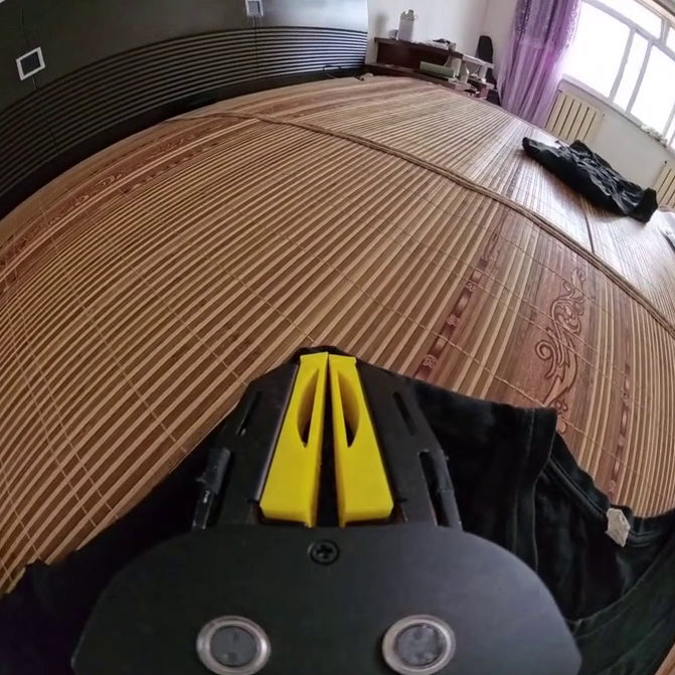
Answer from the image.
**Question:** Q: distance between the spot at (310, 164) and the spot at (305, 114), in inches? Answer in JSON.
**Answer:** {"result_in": 11.8}

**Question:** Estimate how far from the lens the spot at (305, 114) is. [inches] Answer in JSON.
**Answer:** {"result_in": 20.9}

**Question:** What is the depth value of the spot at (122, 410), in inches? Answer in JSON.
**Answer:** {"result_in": 7.2}

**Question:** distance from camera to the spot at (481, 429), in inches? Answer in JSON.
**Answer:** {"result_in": 7.1}

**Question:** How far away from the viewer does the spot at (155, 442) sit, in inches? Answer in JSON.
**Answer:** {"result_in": 7.0}

